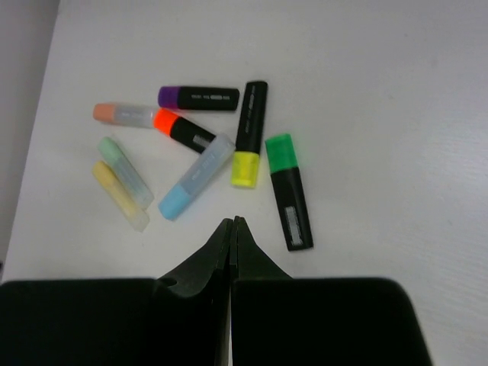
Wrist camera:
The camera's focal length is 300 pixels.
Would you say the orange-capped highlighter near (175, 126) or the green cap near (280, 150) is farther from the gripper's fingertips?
orange-capped highlighter
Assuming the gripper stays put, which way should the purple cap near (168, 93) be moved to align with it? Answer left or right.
right
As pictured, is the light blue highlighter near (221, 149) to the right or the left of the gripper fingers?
left
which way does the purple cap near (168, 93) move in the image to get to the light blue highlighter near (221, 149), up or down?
down
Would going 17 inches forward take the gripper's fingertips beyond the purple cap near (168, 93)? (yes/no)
yes
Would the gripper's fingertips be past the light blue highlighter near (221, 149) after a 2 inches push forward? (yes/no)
no
